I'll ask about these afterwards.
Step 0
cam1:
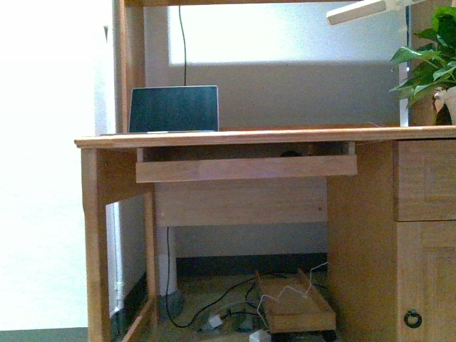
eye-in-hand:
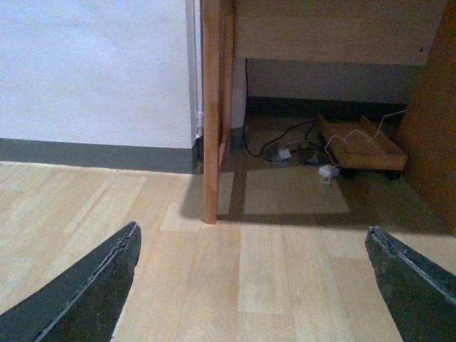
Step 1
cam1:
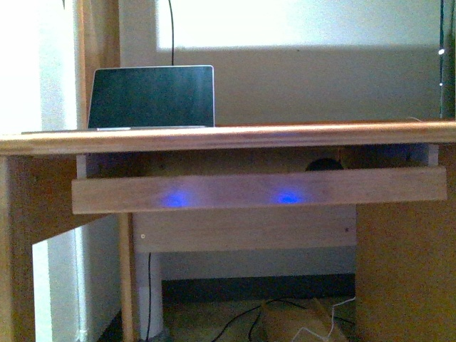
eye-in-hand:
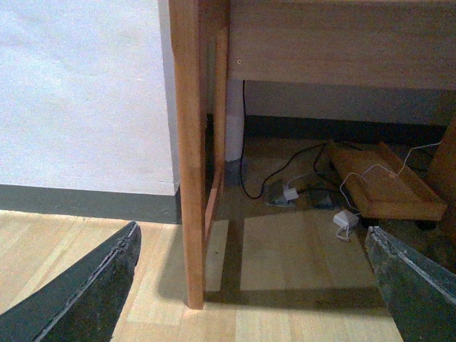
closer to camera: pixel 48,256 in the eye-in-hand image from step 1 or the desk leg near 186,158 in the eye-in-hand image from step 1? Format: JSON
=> {"estimate": "desk leg near 186,158 in the eye-in-hand image from step 1"}
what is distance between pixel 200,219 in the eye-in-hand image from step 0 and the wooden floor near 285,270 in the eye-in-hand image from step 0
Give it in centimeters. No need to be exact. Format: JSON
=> {"estimate_cm": 30}
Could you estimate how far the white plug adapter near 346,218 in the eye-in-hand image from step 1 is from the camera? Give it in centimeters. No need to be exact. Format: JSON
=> {"estimate_cm": 92}
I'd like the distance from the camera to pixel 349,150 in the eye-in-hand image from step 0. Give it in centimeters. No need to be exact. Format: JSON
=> {"estimate_cm": 114}
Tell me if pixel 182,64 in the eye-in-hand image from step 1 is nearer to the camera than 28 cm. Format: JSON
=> {"estimate": false}
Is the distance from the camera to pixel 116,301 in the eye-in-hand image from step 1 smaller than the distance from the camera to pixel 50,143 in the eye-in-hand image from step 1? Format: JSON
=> {"estimate": true}
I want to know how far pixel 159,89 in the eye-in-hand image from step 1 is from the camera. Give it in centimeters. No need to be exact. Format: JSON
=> {"estimate_cm": 68}
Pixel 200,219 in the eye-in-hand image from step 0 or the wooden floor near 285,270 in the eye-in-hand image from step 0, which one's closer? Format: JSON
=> {"estimate": "wooden floor near 285,270 in the eye-in-hand image from step 0"}
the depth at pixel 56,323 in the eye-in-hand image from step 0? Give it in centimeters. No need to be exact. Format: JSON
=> {"estimate_cm": 6}
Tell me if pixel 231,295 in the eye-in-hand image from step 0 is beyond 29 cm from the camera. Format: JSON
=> {"estimate": true}
